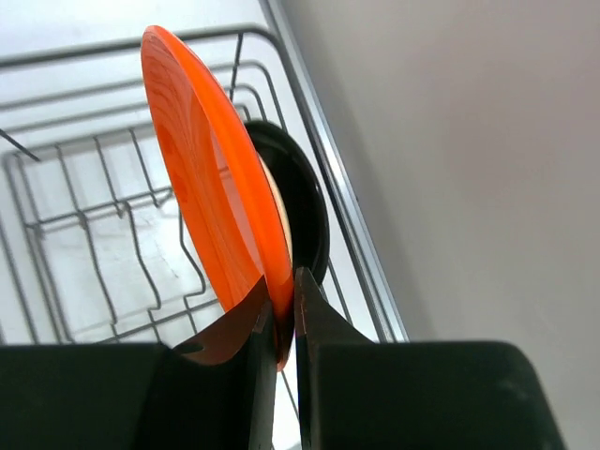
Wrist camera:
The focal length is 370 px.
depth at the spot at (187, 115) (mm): 164
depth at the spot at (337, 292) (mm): 387
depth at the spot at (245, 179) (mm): 103
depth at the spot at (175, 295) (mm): 342
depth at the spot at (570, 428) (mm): 275
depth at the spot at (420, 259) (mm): 379
